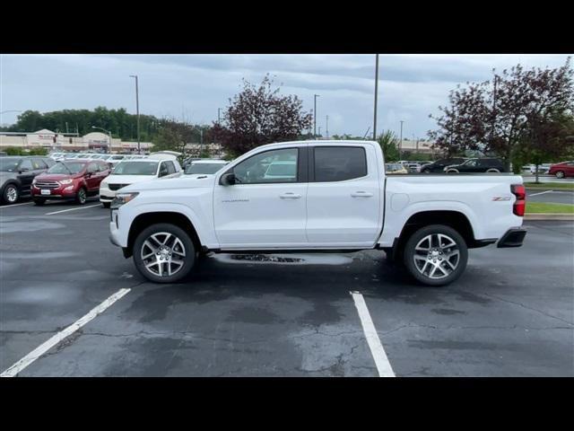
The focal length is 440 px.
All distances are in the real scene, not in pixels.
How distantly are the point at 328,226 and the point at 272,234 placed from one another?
77 centimetres

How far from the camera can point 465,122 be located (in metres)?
19.5

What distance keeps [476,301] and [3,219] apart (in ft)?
40.4

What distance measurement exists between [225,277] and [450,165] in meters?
23.7

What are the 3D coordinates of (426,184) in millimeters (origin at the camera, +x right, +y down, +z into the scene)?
(1873, -415, 5926)

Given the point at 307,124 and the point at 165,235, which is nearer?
the point at 165,235

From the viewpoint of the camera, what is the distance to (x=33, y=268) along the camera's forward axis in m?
6.95

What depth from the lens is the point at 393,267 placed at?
7.02 meters

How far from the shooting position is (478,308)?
5.23 m

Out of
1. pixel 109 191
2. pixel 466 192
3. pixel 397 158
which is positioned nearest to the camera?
pixel 466 192

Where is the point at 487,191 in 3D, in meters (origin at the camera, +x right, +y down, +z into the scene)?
(2.66, -0.32, 5.85)

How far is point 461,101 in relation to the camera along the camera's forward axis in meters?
19.7

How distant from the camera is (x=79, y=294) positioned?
5.68 metres

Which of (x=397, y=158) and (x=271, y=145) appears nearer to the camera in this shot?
(x=271, y=145)

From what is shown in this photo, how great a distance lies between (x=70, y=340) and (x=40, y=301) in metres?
1.49

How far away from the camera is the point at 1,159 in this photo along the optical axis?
17156 millimetres

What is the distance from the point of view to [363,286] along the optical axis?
6.04 metres

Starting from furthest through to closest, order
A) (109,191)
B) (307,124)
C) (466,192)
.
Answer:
1. (307,124)
2. (109,191)
3. (466,192)

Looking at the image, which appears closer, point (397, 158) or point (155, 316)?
point (155, 316)

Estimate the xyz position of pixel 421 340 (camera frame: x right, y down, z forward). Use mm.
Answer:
(1314, 1218, 4297)

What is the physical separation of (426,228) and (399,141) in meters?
52.2

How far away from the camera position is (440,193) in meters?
5.82

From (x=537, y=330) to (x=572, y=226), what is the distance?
8205mm
